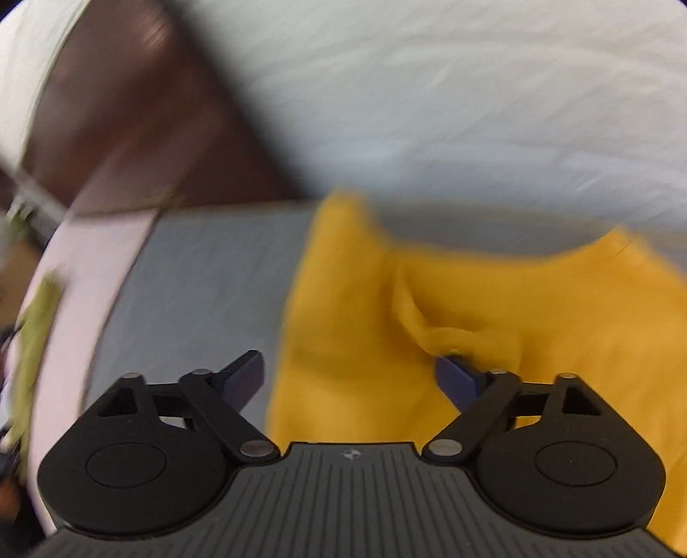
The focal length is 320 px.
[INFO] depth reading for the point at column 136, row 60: 155mm.
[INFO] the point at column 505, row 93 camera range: 139mm.
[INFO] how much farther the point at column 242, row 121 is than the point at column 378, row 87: 31mm.
